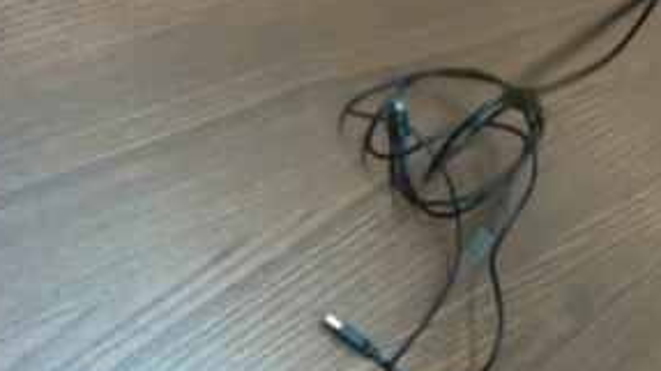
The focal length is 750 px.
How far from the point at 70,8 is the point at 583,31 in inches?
19.84

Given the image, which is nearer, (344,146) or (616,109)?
(344,146)

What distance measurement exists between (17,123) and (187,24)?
0.153 meters

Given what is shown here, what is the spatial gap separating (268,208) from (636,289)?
34.8cm

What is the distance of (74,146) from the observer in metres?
0.566

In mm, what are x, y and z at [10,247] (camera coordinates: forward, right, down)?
(520, -197, 41)

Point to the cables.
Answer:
[452, 141]

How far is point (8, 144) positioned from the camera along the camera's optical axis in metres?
0.552

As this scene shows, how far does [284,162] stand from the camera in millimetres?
610

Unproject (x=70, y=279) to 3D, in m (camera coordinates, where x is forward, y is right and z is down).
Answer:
(0.520, -0.163, 0.062)

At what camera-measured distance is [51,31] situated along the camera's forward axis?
0.604 m

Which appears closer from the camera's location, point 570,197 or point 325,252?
point 325,252

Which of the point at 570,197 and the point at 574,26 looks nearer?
the point at 570,197

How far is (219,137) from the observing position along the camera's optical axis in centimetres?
60.4

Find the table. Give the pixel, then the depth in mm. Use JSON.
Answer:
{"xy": [24, 303], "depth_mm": 505}

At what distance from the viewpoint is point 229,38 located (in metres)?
0.650

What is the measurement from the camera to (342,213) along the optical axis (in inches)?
23.81

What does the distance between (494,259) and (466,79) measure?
18.5cm

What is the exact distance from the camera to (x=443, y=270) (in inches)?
23.92
